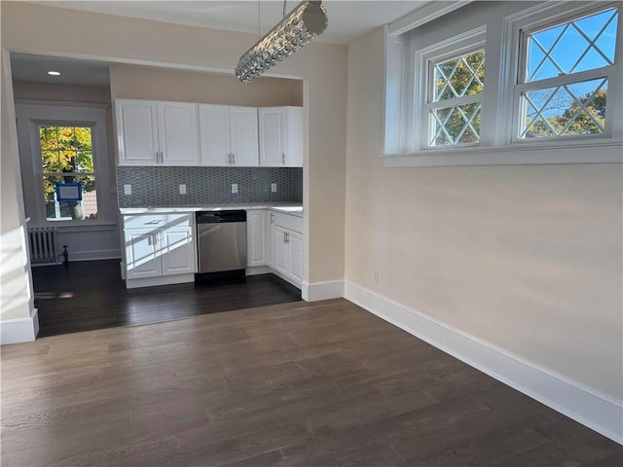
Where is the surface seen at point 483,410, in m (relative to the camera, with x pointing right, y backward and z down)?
(0.95, -2.30, 0.98)

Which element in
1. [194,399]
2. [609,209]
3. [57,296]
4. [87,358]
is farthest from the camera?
[57,296]

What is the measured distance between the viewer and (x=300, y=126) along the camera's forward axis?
535 centimetres

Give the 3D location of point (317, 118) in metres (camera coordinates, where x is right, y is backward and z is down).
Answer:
(0.06, -4.00, -1.11)

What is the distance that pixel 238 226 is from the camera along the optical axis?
16.7 feet

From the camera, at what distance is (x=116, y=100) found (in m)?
4.62

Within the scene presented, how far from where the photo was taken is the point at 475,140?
290 centimetres

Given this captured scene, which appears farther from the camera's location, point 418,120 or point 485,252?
point 418,120

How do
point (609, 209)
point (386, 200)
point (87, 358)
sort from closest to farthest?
1. point (609, 209)
2. point (87, 358)
3. point (386, 200)

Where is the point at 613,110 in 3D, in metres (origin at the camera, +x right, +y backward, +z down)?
(1.51, -2.08, -0.62)

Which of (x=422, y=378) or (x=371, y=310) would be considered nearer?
(x=422, y=378)

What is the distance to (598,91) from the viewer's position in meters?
2.16

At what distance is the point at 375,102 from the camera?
3.64 m

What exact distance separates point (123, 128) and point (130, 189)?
83 cm

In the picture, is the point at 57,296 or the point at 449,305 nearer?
the point at 449,305

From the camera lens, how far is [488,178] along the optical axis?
2641mm

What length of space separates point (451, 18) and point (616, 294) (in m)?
2.12

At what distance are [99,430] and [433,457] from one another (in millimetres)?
1652

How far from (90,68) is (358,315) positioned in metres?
4.19

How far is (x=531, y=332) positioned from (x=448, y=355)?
2.22 feet

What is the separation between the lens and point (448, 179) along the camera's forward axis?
9.68 ft

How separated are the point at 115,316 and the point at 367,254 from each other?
7.84 feet

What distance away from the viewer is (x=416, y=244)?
332 cm
